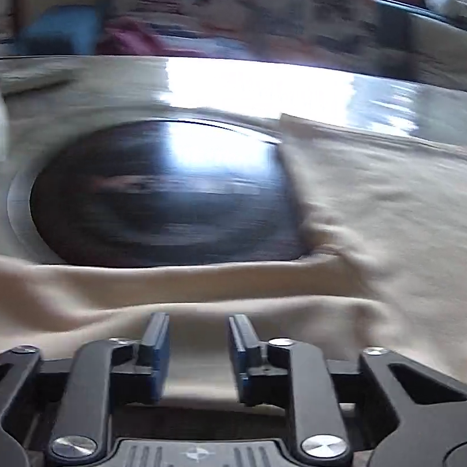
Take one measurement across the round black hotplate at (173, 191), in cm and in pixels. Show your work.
Actual size: about 19.4 cm
Edge pixels: (27, 198), (289, 187)
Size in the image = sqrt((289 - 27)^2 + (198 - 187)^2) = 262 px
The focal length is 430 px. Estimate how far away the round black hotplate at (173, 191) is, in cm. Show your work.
Distance from the camera = focal length * actual size / size in the image = 430 * 19.4 / 262 = 31.8 cm
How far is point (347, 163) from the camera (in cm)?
35.0
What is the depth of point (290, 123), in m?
0.39
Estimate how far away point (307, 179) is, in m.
0.33
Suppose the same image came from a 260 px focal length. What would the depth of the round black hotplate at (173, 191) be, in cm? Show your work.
Distance from the camera = focal length * actual size / size in the image = 260 * 19.4 / 262 = 19.3 cm
